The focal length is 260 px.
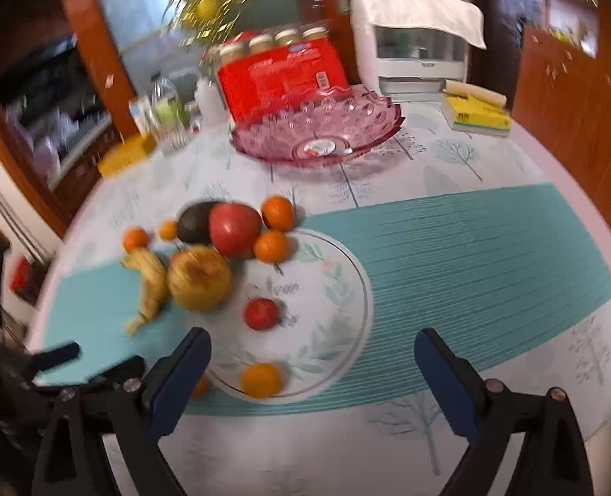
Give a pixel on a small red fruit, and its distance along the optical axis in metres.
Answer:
(261, 313), 0.233 metres

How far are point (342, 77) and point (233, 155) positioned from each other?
32.0 cm

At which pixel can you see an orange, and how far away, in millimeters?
(261, 380), 196 millimeters

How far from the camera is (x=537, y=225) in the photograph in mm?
259

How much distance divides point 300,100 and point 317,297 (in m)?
0.395

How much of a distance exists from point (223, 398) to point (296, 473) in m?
0.098

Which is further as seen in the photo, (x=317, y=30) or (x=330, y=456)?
(x=317, y=30)

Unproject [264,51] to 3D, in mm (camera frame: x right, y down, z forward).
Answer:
(-90, -423, 444)

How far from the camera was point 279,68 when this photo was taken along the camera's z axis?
46.9cm

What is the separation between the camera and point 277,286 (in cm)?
27.8

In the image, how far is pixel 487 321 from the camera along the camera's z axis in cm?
20.8

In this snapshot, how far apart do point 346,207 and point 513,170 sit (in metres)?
0.313

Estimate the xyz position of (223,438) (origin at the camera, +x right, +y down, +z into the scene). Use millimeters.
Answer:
(-77, 174, 186)

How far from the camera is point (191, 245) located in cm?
31.2

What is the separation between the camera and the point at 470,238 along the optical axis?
27.0 centimetres

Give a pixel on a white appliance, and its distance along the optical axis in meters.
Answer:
[414,42], 0.398 meters

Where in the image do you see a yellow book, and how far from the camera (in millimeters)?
(476,115), 376 millimeters

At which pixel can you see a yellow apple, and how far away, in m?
(199,277), 0.242 m

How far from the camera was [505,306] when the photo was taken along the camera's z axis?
8.32 inches

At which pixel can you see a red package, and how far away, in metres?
(279,75), 0.477 metres

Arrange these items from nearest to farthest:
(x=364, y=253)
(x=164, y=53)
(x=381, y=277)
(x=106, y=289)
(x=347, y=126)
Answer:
(x=381, y=277)
(x=364, y=253)
(x=106, y=289)
(x=347, y=126)
(x=164, y=53)

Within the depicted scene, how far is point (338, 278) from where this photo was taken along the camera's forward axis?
10.67 inches

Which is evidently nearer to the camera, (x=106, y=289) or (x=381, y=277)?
(x=381, y=277)
